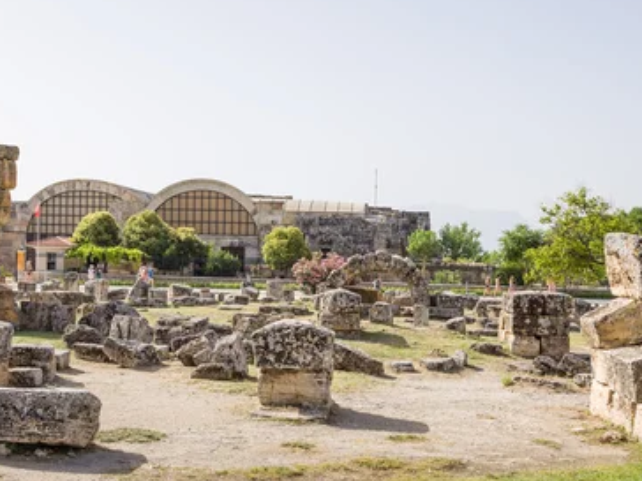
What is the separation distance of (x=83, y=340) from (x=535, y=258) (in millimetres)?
20454

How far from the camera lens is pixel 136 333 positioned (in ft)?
66.1

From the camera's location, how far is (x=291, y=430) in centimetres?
1203

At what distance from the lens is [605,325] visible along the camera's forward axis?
44.9 feet

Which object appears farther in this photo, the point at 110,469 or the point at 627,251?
the point at 627,251

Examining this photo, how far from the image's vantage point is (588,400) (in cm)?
1527

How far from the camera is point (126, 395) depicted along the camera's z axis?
14.5 m

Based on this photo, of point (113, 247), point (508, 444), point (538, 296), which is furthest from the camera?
point (113, 247)

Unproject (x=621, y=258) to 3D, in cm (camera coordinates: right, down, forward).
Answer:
(475, 28, 1432)

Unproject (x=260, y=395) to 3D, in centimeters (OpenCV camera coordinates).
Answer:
(-89, 228, 1332)

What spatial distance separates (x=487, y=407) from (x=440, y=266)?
44.2 metres

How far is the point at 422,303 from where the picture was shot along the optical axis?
101ft

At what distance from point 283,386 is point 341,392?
8.05 ft

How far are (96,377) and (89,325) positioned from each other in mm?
4997

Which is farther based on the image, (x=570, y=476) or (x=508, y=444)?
(x=508, y=444)

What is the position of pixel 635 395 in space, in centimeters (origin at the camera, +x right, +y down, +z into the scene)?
(399, 197, 1144)

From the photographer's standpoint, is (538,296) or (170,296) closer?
(538,296)

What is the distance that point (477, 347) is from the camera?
22.2 m

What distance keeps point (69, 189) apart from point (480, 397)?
2148 inches

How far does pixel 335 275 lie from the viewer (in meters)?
30.5

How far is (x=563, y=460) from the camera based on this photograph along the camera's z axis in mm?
10413

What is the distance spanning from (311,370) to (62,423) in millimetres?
4050

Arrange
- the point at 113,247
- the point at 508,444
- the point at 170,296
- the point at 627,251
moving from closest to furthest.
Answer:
the point at 508,444 < the point at 627,251 < the point at 170,296 < the point at 113,247
